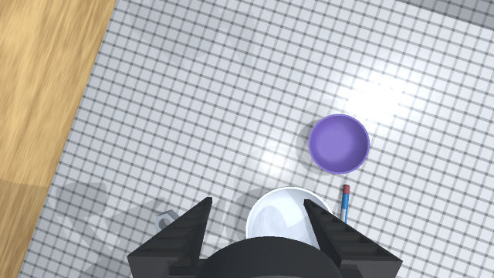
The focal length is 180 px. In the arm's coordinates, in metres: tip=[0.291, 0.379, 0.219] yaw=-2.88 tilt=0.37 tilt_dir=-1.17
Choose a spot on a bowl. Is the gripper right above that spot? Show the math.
Bowl: at (284, 215)
Going straight down, the gripper lands at: (256, 175)
Offset right in the image ≈ 0.049 m
Offset up in the image ≈ -0.065 m
Image right, in the arm's axes = (cos(yaw), sin(yaw)) = (cos(-2.88), sin(-2.88)) = (-0.966, -0.259)
Image up, in the arm's axes = (-sin(yaw), cos(yaw)) = (0.259, -0.966)
Move = offset right × image right + offset up × image up = 0.049 × (-0.966, -0.259) + (-0.065) × (0.259, -0.966) = (-0.064, 0.050) m
Target = tip + move = (0.291, 0.379) + (-0.064, 0.050) = (0.227, 0.429) m
Length of the move = √((-0.064)² + 0.050²) = 0.081 m
Lined up (within 0.02 m)? 0.081 ≥ 0.02, so no
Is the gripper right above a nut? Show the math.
Nut: at (161, 222)
Going straight down, the gripper lands at: (256, 175)
Offset right in the image ≈ -0.157 m
Offset up in the image ≈ -0.083 m
Image right, in the arm's axes = (cos(yaw), sin(yaw)) = (cos(-2.88), sin(-2.88)) = (-0.966, -0.259)
Image up, in the arm's axes = (-sin(yaw), cos(yaw)) = (0.259, -0.966)
Move = offset right × image right + offset up × image up = -0.157 × (-0.966, -0.259) + (-0.083) × (0.259, -0.966) = (0.130, 0.121) m
Target = tip + move = (0.291, 0.379) + (0.130, 0.121) = (0.421, 0.500) m
Length of the move = √(0.130² + 0.121²) = 0.178 m
Lined up (within 0.02 m)? 0.178 ≥ 0.02, so no
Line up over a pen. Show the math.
Pen: at (345, 203)
Going straight down, the gripper lands at: (256, 175)
Offset right in the image ≈ 0.144 m
Offset up in the image ≈ -0.038 m
Image right, in the arm's axes = (cos(yaw), sin(yaw)) = (cos(-2.88), sin(-2.88)) = (-0.966, -0.259)
Image up, in the arm's axes = (-sin(yaw), cos(yaw)) = (0.259, -0.966)
Move = offset right × image right + offset up × image up = 0.144 × (-0.966, -0.259) + (-0.038) × (0.259, -0.966) = (-0.149, -0.001) m
Target = tip + move = (0.291, 0.379) + (-0.149, -0.001) = (0.142, 0.378) m
Length of the move = √((-0.149)² + (-0.001)²) = 0.149 m
Lined up before moving (within 0.02 m)? 0.149 ≥ 0.02, so no
